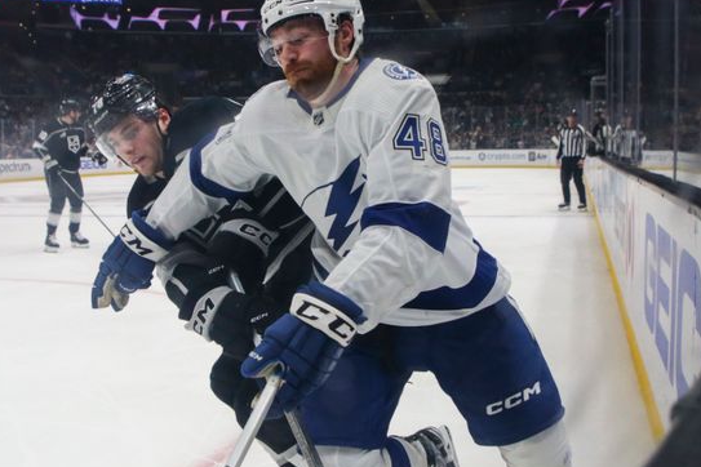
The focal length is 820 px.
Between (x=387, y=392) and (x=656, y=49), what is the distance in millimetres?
2251

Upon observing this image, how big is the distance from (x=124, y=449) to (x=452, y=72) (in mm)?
23766

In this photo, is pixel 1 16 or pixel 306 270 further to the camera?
pixel 1 16

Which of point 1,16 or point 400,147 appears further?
point 1,16

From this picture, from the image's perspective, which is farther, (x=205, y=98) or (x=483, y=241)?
(x=483, y=241)

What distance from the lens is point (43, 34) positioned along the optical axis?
82.6 ft

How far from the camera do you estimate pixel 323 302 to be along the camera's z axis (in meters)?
1.24

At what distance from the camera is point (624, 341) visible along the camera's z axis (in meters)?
3.55

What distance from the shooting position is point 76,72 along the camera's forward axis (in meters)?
25.4

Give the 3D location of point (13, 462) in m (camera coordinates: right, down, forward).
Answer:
(-0.97, 0.66, 2.29)

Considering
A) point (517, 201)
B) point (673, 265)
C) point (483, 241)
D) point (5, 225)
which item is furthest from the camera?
point (517, 201)

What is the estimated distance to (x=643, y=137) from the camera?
13.2 ft

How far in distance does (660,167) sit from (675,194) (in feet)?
2.99

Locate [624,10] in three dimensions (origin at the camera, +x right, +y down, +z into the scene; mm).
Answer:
(1736, -1413, 5447)

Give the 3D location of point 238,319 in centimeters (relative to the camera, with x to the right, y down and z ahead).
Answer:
(-22, 17, 162)

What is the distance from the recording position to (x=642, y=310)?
3014 mm

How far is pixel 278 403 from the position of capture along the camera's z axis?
1.29 metres

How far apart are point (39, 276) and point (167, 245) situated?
12.8 ft

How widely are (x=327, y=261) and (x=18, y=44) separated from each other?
2552cm

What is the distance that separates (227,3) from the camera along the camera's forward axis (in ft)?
90.0

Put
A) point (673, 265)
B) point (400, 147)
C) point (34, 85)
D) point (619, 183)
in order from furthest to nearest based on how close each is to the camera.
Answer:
point (34, 85) > point (619, 183) > point (673, 265) > point (400, 147)

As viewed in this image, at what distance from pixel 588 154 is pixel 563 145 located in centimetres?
151

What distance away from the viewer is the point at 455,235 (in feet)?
5.03
